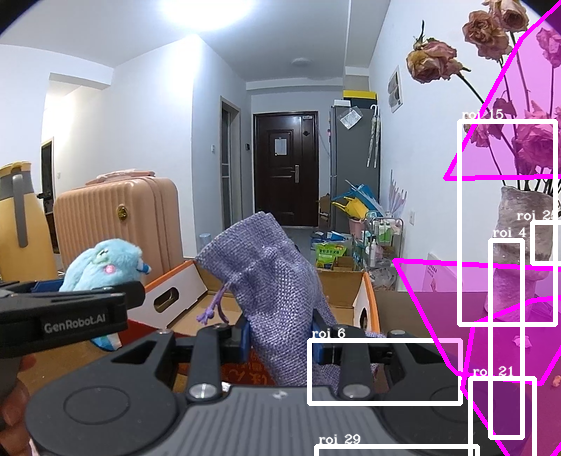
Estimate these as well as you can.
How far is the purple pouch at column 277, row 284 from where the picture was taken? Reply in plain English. Along the camera's viewing axis, the purple pouch at column 277, row 284 is 12.2 cm out.
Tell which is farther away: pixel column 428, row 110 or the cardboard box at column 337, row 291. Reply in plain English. Between pixel column 428, row 110 and the cardboard box at column 337, row 291, the greater distance from the camera belongs to pixel column 428, row 110.
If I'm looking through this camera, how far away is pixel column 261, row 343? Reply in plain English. The range from the camera to pixel column 261, row 343 is 11.4 cm.
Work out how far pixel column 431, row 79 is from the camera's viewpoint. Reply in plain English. Pixel column 431, row 79 has a depth from the camera of 21.8 cm.
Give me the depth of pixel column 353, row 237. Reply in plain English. Looking through the camera, pixel column 353, row 237 is about 261.7 cm away.
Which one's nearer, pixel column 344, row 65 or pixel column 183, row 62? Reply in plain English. Between pixel column 183, row 62 and pixel column 344, row 65, the nearer to the camera turns out to be pixel column 183, row 62.
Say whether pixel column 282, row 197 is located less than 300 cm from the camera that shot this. No.
